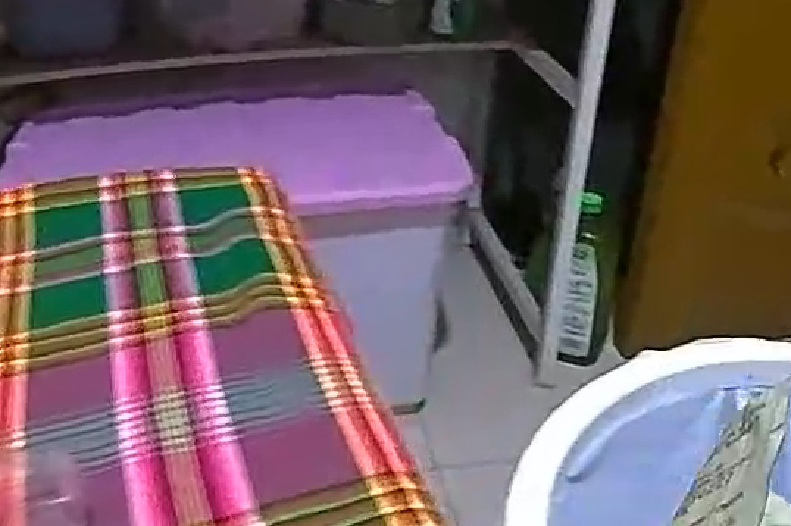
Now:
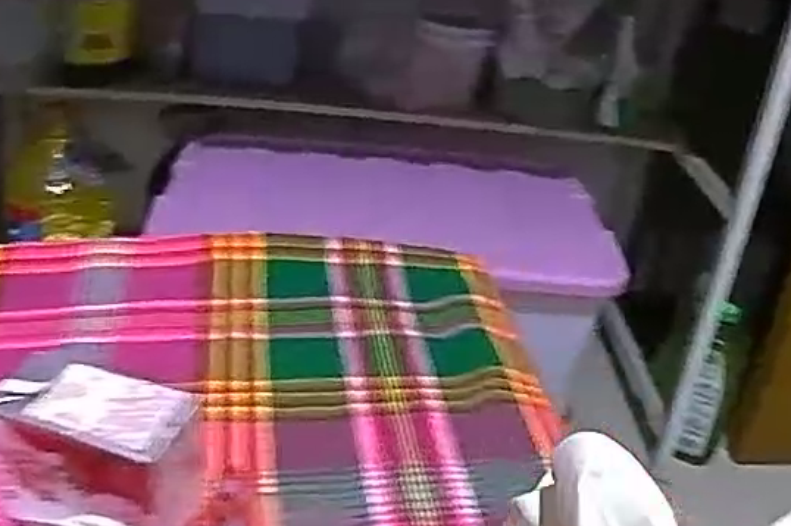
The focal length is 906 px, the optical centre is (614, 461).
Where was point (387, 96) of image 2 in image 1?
[208, 38]
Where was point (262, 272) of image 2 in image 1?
[32, 224]
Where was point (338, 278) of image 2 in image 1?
[110, 215]
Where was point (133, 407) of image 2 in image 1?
out of view
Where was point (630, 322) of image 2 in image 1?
[498, 229]
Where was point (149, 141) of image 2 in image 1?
out of view
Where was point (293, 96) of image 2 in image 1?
[118, 57]
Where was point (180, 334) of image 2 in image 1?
out of view
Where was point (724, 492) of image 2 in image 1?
hidden
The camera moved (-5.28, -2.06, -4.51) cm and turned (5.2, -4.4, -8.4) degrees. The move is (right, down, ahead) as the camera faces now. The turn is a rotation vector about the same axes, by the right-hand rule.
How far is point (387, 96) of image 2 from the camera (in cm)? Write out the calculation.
Same point in image 1: (208, 38)
Lens distortion: too large to triangulate
Estimated depth ≈ 109.4 cm
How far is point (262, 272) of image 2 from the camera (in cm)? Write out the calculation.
Same point in image 1: (32, 224)
Lens distortion: too large to triangulate
Estimated depth ≈ 44.0 cm
